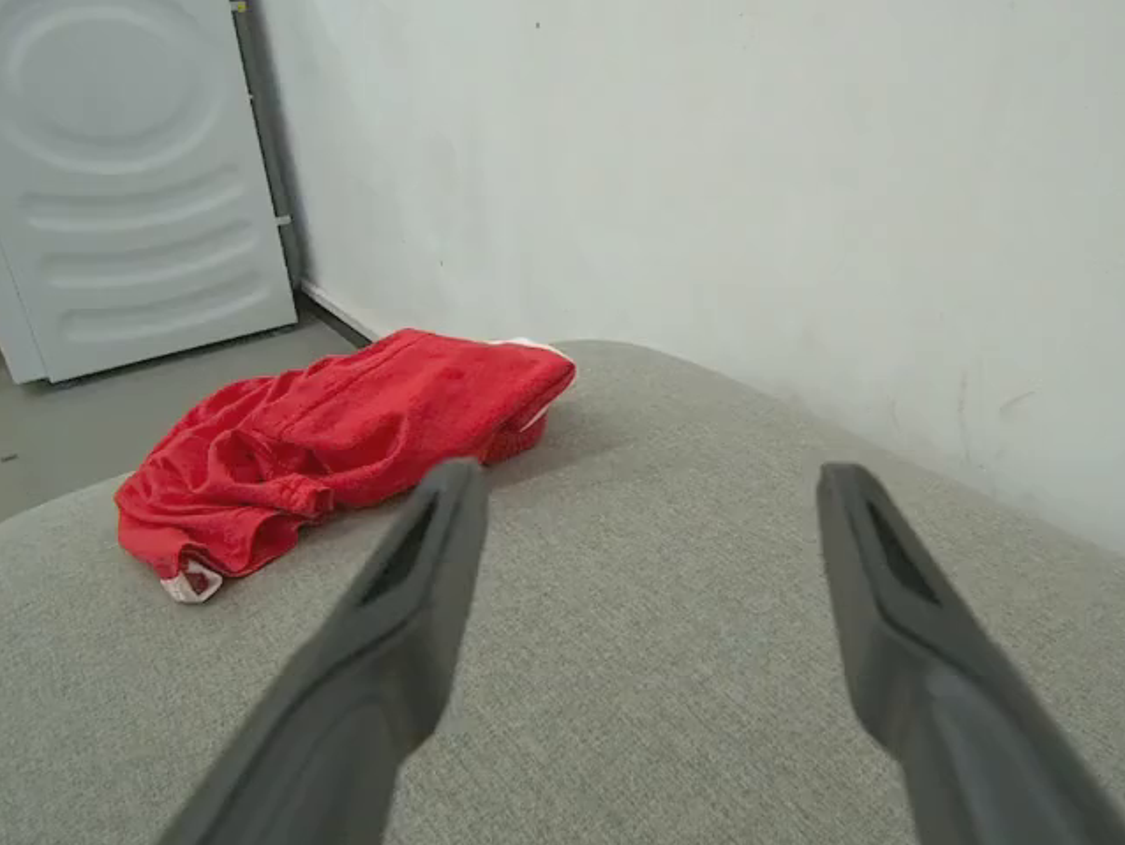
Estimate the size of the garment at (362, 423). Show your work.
Real size ≈ 22.0 cm
Endpoints: (120, 537), (534, 344)
Size in pixels = √((534 - 120)² + (537 - 344)²) = 457 px
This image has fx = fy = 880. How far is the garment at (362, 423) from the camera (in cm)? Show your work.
Depth = focal length · real size / size in pixels = 880 · 22.0 / 457 = 42.4 cm
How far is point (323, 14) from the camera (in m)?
1.305
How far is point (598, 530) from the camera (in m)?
0.404
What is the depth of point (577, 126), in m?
0.869
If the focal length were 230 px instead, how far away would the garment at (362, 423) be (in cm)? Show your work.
Depth = focal length · real size / size in pixels = 230 · 22.0 / 457 = 11.1 cm
